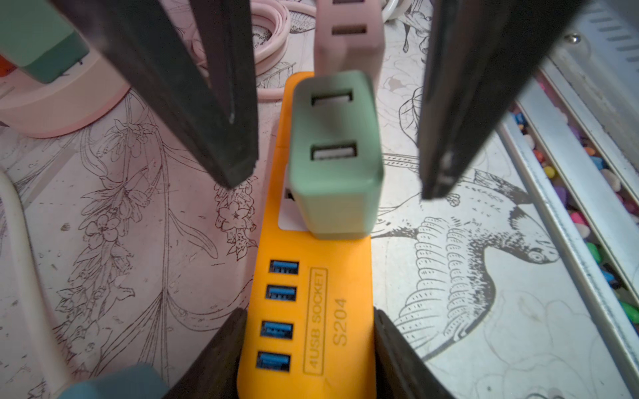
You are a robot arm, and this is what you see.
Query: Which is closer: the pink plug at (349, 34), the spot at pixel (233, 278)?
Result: The pink plug at (349, 34), by the look of it.
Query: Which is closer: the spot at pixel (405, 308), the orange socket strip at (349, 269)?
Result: The orange socket strip at (349, 269), by the look of it.
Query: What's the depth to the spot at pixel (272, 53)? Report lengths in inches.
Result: About 6.9in.
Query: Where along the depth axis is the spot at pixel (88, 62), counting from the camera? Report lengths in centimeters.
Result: 16.4cm.
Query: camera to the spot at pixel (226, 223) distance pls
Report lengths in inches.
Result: The camera is 5.3in from the spot at pixel (226, 223).
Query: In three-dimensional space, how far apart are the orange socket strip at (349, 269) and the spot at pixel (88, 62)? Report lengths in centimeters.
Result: About 22.7cm.
